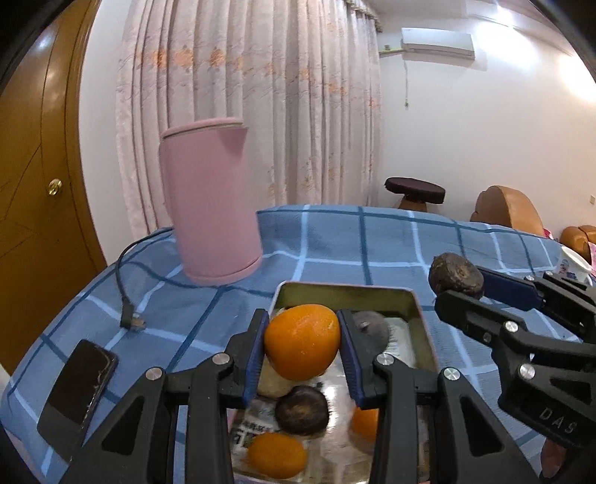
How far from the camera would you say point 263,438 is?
0.12 metres

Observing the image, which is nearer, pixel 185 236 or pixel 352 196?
pixel 185 236

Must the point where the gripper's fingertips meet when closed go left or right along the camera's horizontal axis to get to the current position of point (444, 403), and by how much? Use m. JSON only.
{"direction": "right", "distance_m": 0.047}

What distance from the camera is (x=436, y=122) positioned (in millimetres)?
1844

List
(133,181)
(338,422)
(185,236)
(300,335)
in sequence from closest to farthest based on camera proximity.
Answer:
(300,335) < (338,422) < (185,236) < (133,181)

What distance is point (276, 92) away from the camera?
1.04 metres

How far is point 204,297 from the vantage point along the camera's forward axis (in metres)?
0.29

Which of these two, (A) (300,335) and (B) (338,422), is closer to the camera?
(A) (300,335)

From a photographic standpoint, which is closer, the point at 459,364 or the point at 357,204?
the point at 459,364

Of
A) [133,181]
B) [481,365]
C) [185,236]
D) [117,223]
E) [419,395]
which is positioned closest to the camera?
[419,395]

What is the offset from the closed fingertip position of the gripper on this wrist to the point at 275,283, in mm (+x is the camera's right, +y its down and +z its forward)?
(-35, 3, 187)

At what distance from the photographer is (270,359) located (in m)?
0.10

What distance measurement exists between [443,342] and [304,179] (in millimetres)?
1321

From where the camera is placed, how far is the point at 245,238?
12.78 inches

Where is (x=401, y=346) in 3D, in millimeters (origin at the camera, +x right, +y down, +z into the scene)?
(109, 96, 215)

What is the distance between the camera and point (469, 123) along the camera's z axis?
162.3cm

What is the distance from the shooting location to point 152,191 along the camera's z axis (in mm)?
716

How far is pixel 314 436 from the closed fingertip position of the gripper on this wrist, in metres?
0.11

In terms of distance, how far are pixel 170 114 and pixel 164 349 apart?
880 millimetres

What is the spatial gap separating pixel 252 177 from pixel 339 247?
924mm

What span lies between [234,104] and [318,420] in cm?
116.7

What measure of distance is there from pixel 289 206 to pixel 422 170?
239.6cm

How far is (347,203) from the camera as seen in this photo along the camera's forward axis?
6.784ft

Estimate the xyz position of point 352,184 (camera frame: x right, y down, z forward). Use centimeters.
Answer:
(49.0, -67.8, 205.5)

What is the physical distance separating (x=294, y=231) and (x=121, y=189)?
767 millimetres

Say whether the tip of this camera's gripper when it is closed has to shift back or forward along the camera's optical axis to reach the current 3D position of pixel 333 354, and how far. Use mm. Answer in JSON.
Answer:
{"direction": "back", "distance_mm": 33}

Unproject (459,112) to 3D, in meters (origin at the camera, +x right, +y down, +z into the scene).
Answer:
(1.697, -1.536, 1.631)
